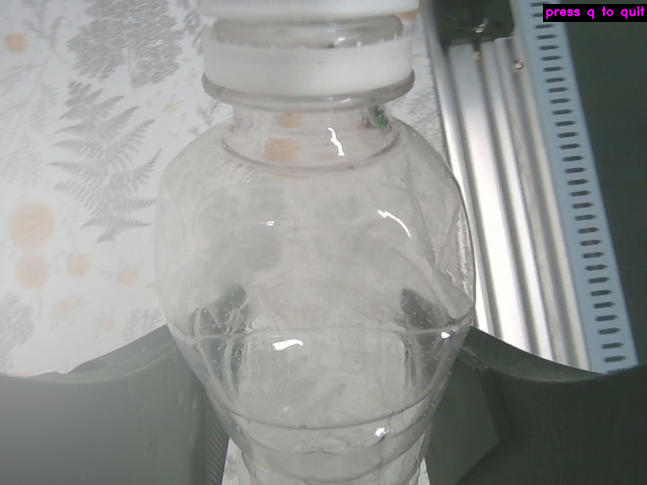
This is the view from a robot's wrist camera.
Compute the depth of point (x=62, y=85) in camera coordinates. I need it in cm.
36.2 centimetres.
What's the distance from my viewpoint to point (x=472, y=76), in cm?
36.6 centimetres.
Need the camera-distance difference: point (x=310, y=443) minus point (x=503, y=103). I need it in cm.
-28.7 centimetres.
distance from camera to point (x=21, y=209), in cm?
34.5 centimetres.
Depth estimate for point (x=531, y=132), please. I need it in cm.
35.9 centimetres.
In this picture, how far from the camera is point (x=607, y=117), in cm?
36.1 centimetres.
